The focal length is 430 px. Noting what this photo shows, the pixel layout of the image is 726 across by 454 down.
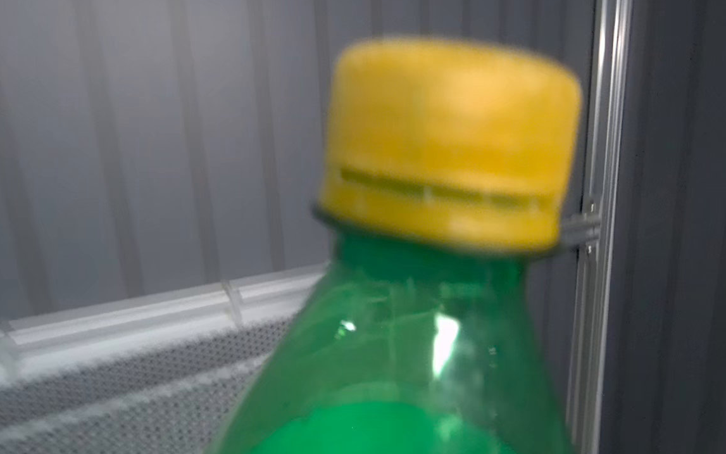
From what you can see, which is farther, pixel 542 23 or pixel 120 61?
pixel 542 23

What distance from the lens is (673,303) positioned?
1.766 ft

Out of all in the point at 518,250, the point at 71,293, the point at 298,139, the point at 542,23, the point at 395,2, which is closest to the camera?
the point at 518,250

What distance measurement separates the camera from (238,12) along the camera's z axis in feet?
1.142

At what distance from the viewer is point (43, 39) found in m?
0.291

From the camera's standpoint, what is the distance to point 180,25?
0.329m

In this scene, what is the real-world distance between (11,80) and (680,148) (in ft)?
2.152

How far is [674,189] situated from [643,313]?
163mm

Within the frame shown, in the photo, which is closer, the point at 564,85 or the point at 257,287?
the point at 564,85

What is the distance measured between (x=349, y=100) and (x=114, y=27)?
0.310 meters

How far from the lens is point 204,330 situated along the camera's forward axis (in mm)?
323

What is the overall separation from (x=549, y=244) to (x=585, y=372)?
69.8cm

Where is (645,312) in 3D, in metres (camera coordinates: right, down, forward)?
(0.396, 0.113, 0.571)

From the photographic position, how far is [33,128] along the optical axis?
292 millimetres

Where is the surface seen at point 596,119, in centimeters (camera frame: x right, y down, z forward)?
(32.1, -13.5, 58.7)

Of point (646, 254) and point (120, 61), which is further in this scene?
point (646, 254)

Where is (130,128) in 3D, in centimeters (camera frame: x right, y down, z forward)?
(-16.4, -6.3, 31.9)

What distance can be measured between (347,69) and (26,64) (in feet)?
1.016

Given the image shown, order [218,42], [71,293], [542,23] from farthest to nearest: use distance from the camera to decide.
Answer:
1. [542,23]
2. [218,42]
3. [71,293]

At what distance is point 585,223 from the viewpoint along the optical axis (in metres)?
0.595

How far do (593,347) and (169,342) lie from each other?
1.970ft

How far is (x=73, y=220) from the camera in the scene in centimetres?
30.6

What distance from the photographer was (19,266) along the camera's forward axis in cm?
29.3
